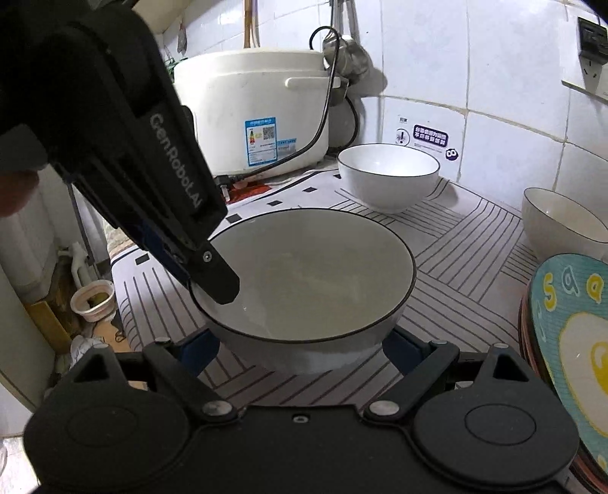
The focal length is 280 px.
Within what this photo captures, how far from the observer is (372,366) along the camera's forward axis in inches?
5.96

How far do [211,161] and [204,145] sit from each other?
0.026 metres

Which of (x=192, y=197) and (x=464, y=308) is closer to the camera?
(x=192, y=197)

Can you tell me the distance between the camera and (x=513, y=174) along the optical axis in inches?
11.48

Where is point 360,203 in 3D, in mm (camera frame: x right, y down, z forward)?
(73, -72, 330)

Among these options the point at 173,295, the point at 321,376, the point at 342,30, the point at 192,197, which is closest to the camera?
the point at 192,197

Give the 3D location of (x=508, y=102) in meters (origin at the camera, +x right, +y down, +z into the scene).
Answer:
(0.274, -0.210, 0.249)

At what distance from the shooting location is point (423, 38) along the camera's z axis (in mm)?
289

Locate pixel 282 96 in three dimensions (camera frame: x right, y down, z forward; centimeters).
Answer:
(-2.4, -22.4, 33.3)

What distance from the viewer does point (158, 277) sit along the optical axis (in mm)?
229

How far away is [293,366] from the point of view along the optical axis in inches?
4.00

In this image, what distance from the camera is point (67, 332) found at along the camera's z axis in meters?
1.034

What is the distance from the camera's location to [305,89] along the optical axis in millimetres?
344

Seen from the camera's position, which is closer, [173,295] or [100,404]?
[100,404]

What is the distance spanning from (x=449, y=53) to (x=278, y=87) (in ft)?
0.833

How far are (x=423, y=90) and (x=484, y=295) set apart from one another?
1.081 ft

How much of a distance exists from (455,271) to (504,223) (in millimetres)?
147

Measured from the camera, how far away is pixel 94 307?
128.5 centimetres

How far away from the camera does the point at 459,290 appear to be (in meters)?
0.197

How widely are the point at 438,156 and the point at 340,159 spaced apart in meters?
0.189

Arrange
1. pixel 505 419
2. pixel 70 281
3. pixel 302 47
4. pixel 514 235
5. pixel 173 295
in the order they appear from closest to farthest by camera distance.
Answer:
pixel 505 419
pixel 173 295
pixel 514 235
pixel 302 47
pixel 70 281

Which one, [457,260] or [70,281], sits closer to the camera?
[457,260]

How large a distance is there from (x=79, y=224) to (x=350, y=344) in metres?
1.909
